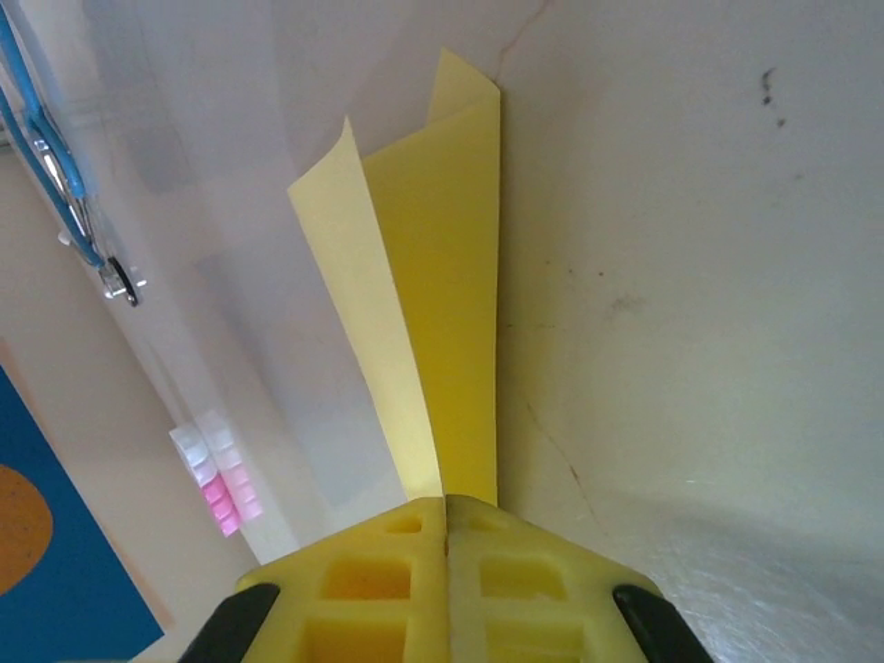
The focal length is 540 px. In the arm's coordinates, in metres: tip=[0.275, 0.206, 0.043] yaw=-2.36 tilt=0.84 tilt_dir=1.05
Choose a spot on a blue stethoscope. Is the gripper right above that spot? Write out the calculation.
Blue stethoscope: at (62, 166)
Going straight down, the gripper lands at: (563, 429)
Gap right in the image ≈ -0.434 m
Gap up in the image ≈ -0.064 m (measured in the arm's xy plane; from this camera angle, the point appears above the landing spot)
Image right, in the arm's axes = (cos(yaw), sin(yaw)) = (cos(-2.36), sin(-2.36)) = (-0.710, -0.704)
Image up, in the arm's axes = (-sin(yaw), cos(yaw)) = (0.704, -0.710)
Move = gap right × image right + gap up × image up = -0.434 × (-0.710, -0.704) + (-0.064) × (0.704, -0.710) = (0.263, 0.351) m
Target = tip + move = (0.275, 0.206) + (0.263, 0.351) = (0.538, 0.557) m
Length of the move = √(0.263² + 0.351²) = 0.439 m
Lined up (within 0.02 m)? 0.439 ≥ 0.02, so no
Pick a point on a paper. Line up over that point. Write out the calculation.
Paper: at (401, 221)
Going straight down, the gripper lands at: (563, 429)
Gap right in the image ≈ -0.036 m
Gap up in the image ≈ 0.037 m
Image right, in the arm's axes = (cos(yaw), sin(yaw)) = (cos(-2.36), sin(-2.36)) = (-0.710, -0.704)
Image up, in the arm's axes = (-sin(yaw), cos(yaw)) = (0.704, -0.710)
Move = gap right × image right + gap up × image up = -0.036 × (-0.710, -0.704) + 0.037 × (0.704, -0.710) = (0.052, -0.001) m
Target = tip + move = (0.275, 0.206) + (0.052, -0.001) = (0.327, 0.205) m
Length of the move = √(0.052² + (-0.001)²) = 0.052 m
Lined up already (within 0.02 m)? 0.052 ≥ 0.02, so no
